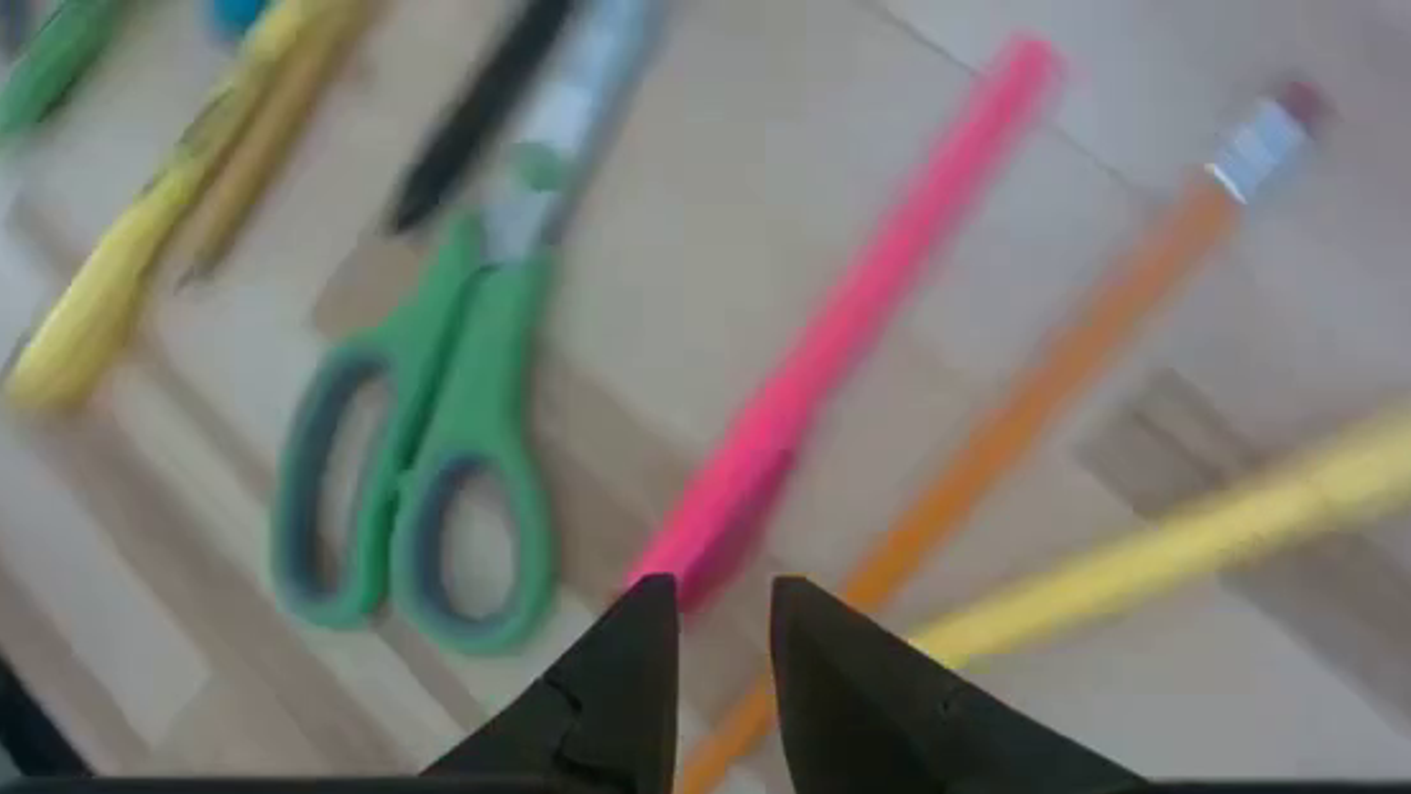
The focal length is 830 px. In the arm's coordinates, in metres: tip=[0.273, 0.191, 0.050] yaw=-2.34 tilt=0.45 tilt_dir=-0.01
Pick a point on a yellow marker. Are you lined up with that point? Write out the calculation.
Yellow marker: at (67, 353)
Going straight down, the gripper lands at: (794, 540)
Error right in the image ≈ -0.193 m
Error up in the image ≈ 0.043 m
Image right, in the arm's axes = (cos(yaw), sin(yaw)) = (cos(-2.34), sin(-2.34)) = (-0.696, -0.718)
Image up, in the arm's axes = (-sin(yaw), cos(yaw)) = (0.718, -0.696)
Move = error right × image right + error up × image up = -0.193 × (-0.696, -0.718) + 0.043 × (0.718, -0.696) = (0.165, 0.109) m
New position = tip + move = (0.273, 0.191) + (0.165, 0.109) = (0.438, 0.300) m
Distance to move = √(0.165² + 0.109²) = 0.198 m
Lined up (within 0.02 m)? 0.198 ≥ 0.02, so no
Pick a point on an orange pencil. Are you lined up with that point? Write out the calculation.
Orange pencil: at (1269, 139)
Going straight down, the gripper lands at: (794, 540)
Error right in the image ≈ 0.083 m
Error up in the image ≈ 0.074 m
Image right, in the arm's axes = (cos(yaw), sin(yaw)) = (cos(-2.34), sin(-2.34)) = (-0.696, -0.718)
Image up, in the arm's axes = (-sin(yaw), cos(yaw)) = (0.718, -0.696)
Move = error right × image right + error up × image up = 0.083 × (-0.696, -0.718) + 0.074 × (0.718, -0.696) = (-0.005, -0.111) m
New position = tip + move = (0.273, 0.191) + (-0.005, -0.111) = (0.268, 0.080) m
Distance to move = √((-0.005)² + (-0.111)²) = 0.111 m
Lined up (within 0.02 m)? 0.111 ≥ 0.02, so no
